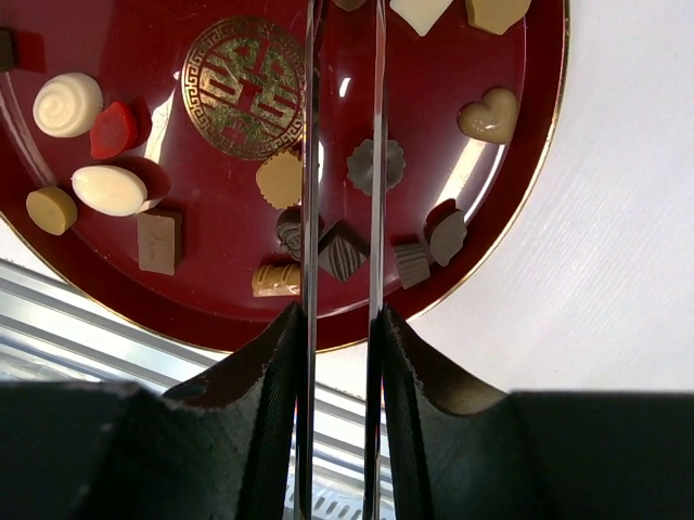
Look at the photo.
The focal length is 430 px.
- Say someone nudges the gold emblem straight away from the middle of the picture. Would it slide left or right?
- Left.
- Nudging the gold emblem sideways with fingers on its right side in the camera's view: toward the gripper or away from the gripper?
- Away from the gripper.
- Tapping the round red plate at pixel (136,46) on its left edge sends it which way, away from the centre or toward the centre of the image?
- Toward the centre.
